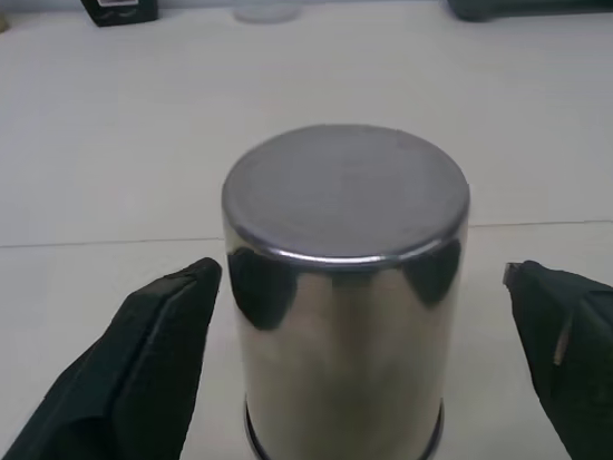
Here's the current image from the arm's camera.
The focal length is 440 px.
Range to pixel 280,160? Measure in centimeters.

8.7 centimeters.

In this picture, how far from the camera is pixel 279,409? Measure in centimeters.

8.8 centimeters.

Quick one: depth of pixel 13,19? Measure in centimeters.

47.7 centimeters.

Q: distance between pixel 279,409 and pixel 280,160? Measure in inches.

2.0 inches.

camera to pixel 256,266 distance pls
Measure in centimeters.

7.0 centimeters.

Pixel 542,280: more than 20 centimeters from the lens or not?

No.

